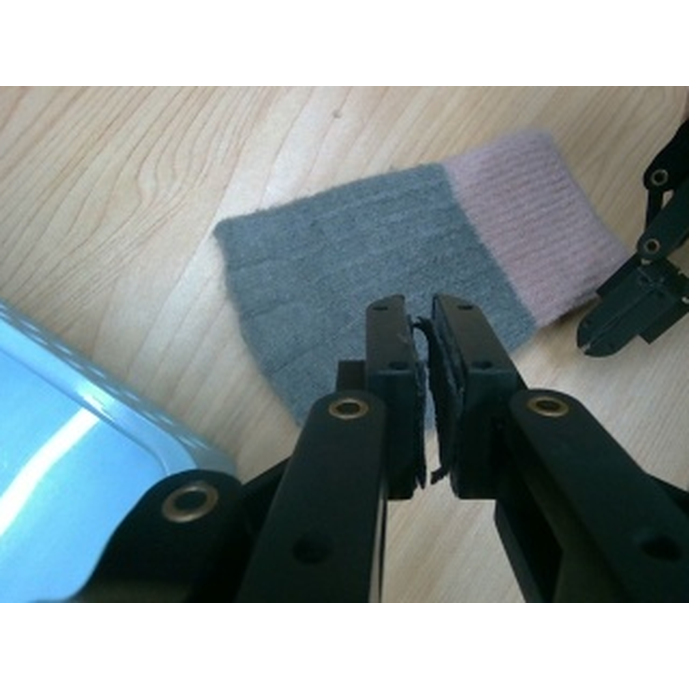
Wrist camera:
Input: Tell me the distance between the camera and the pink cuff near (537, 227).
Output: Its depth is about 19.9 cm.
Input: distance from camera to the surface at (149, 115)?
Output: Somewhere near 21.9 cm.
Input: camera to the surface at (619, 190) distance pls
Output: Approximately 20.9 cm.
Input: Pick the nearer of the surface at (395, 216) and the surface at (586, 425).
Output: Going with the surface at (586, 425).
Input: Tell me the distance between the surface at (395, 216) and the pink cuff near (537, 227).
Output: 6.4 cm
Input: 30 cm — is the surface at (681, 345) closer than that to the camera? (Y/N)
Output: Y
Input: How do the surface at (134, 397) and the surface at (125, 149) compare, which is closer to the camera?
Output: The surface at (134, 397), it seems.
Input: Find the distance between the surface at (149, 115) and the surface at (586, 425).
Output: Close to 22.8 cm.
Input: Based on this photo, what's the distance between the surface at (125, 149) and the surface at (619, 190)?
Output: About 22.6 cm.
